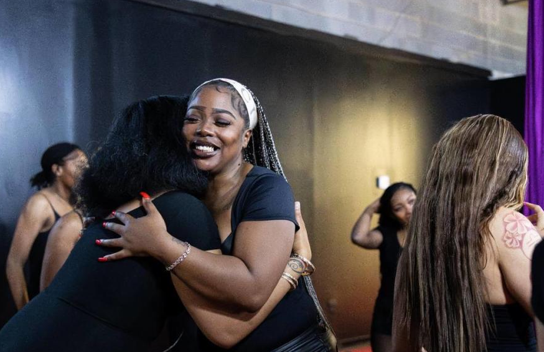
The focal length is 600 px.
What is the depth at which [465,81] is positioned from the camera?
21.5ft

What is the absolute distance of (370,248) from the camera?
3.90 meters

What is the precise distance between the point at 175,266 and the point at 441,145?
78 cm

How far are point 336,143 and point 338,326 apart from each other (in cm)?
161

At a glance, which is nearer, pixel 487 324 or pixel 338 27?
pixel 487 324

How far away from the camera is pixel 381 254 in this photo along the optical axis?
357 centimetres

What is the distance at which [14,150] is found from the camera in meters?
3.45

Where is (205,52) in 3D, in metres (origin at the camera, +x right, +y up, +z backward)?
(-0.48, 0.88, -4.33)

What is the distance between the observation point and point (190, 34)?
425 cm

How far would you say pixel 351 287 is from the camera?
549cm

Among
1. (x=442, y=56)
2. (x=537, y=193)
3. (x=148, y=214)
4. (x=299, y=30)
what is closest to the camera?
(x=148, y=214)

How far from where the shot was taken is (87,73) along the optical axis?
3.74 m

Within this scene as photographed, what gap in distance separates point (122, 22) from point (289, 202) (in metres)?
2.73

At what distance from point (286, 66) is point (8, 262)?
2626 mm

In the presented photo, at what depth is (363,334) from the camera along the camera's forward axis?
5.60 metres

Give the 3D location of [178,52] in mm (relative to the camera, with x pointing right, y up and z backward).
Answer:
(-647, 853, -4175)

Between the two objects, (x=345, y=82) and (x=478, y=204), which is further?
(x=345, y=82)

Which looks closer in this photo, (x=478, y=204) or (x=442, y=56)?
(x=478, y=204)

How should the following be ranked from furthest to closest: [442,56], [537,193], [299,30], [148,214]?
[442,56], [299,30], [537,193], [148,214]

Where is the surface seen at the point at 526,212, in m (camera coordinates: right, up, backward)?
(1.65, -0.24, -3.92)

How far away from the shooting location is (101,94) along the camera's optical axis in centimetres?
379

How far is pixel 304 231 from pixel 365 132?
3.96 m

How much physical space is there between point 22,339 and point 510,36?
23.1ft
